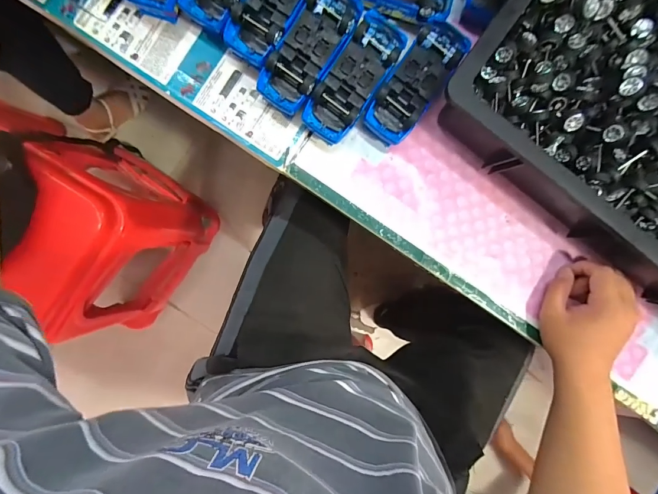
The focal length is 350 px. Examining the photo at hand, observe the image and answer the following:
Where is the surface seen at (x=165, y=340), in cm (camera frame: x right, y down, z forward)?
(-50.4, 28.9, 106.7)

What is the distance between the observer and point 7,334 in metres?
0.25

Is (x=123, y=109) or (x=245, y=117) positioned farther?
(x=123, y=109)

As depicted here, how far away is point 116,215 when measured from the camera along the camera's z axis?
597 mm

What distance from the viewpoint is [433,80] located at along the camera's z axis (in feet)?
1.20

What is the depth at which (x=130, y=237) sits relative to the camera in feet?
2.06

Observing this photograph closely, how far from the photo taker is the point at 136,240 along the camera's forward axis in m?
0.65

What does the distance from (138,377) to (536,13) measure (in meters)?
1.21

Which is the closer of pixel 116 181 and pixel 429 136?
pixel 429 136

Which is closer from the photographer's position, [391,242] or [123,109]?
[391,242]

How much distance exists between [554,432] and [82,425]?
1.449 ft

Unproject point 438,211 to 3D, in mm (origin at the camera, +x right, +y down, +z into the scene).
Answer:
(128, -41, 403)

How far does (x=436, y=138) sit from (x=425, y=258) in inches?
5.53

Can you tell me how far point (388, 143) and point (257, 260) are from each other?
11.07 inches

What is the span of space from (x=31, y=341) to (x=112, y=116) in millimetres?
1008

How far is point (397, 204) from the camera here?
1.295 ft

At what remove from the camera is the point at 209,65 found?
1.254 feet

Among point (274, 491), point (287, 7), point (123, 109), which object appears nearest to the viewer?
point (274, 491)

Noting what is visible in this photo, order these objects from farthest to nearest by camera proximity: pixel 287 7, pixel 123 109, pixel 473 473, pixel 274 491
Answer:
pixel 473 473 → pixel 123 109 → pixel 287 7 → pixel 274 491

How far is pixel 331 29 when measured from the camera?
0.35 meters

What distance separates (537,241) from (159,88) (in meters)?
0.46

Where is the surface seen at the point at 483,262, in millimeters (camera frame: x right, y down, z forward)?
(183, 19, 409)

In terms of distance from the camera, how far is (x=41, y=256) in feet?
1.66
